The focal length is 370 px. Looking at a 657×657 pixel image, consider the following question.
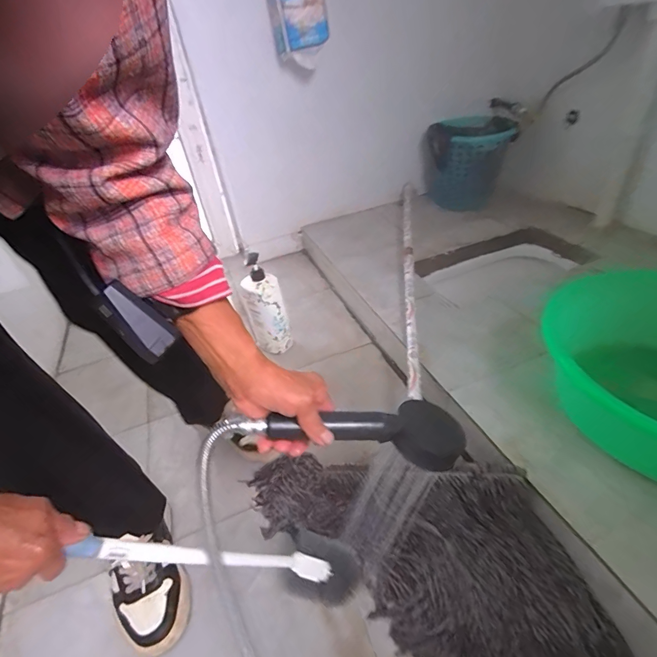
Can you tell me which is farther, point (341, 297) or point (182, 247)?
point (341, 297)

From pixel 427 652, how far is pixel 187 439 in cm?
57.4

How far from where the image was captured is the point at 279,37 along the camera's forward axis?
1.004 metres

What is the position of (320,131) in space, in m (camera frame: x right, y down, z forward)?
(-0.036, -0.896, 1.678)

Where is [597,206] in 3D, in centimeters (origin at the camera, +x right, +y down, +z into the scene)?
(102.5, -46.4, 140.8)

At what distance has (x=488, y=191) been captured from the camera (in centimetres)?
146.7

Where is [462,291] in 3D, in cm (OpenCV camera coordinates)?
(37.9, -10.6, 104.9)

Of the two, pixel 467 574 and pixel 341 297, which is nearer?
pixel 467 574

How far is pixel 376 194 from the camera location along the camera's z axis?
1652mm

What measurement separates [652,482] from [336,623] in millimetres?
524

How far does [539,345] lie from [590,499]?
356 mm

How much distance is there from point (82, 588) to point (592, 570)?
77.6 centimetres

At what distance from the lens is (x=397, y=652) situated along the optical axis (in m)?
0.514

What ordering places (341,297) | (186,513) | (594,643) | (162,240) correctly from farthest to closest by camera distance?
(341,297) → (186,513) → (594,643) → (162,240)

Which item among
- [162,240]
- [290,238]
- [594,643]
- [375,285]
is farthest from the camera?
[290,238]

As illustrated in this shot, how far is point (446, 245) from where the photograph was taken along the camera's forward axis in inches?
46.79

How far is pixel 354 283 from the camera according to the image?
108.1 centimetres

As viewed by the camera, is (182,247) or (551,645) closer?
(182,247)

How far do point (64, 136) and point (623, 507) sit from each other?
759mm

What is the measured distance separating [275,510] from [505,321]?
2.191ft

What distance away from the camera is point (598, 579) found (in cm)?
50.9

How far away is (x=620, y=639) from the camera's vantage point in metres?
0.487

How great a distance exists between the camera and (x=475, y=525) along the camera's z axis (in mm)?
584
